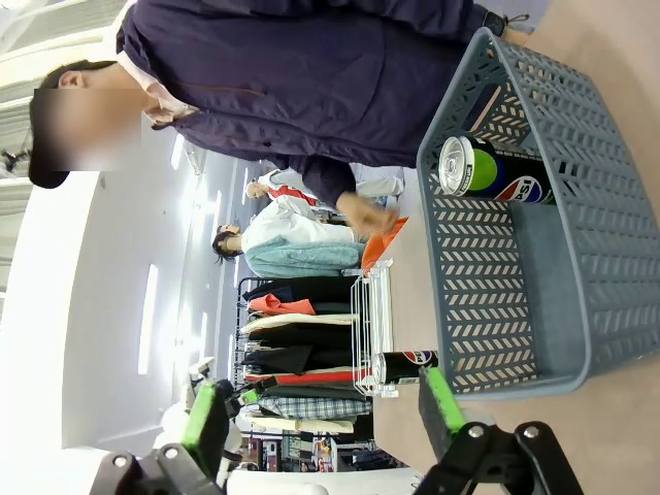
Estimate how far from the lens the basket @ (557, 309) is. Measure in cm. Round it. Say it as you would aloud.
thirty-five centimetres

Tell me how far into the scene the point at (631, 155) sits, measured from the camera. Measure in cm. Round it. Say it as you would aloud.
twenty-five centimetres

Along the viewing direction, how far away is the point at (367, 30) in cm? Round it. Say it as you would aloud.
fifty centimetres

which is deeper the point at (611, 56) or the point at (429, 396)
the point at (611, 56)

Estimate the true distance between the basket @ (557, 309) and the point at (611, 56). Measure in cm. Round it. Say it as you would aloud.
twenty-eight centimetres

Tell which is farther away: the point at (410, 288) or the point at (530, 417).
the point at (410, 288)

